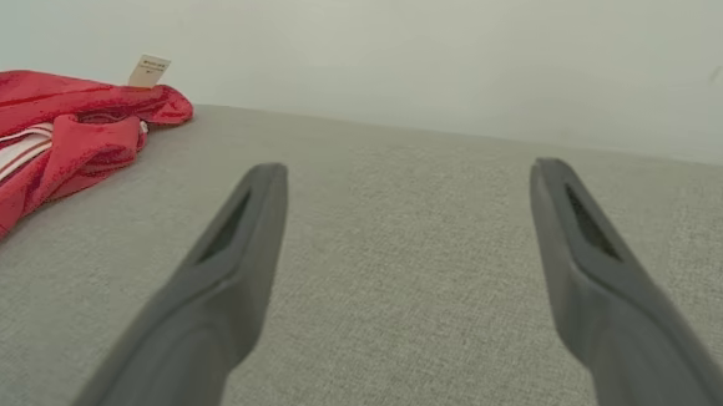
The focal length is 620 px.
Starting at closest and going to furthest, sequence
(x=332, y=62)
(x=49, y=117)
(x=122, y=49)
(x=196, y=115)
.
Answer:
(x=49, y=117) → (x=196, y=115) → (x=332, y=62) → (x=122, y=49)

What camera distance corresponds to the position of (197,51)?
2.432 feet

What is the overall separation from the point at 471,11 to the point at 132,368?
506 mm

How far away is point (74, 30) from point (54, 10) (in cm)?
3.9

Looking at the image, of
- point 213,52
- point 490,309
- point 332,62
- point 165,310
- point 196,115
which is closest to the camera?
point 165,310

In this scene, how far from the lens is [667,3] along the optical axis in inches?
17.20

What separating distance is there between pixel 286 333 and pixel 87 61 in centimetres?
72.4

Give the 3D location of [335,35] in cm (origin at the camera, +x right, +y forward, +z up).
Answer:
(-2.5, 62.0, 17.1)

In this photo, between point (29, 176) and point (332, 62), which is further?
point (332, 62)

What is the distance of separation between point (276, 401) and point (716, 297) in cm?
18.4

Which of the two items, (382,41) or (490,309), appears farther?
(382,41)

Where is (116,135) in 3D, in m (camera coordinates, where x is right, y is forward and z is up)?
(-0.173, 0.455, 0.049)

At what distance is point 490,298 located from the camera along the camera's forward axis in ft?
0.88

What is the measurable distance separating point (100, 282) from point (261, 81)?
411 millimetres

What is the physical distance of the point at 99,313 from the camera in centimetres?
31.7

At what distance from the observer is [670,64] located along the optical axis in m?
0.46

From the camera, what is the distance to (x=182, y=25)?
732 millimetres

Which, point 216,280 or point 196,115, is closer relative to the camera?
point 216,280

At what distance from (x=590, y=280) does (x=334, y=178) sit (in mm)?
312

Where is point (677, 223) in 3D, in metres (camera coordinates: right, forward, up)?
(0.158, 0.292, -0.011)

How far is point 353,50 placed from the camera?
24.37 inches

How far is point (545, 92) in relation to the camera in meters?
0.53

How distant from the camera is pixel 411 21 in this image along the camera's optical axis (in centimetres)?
56.5
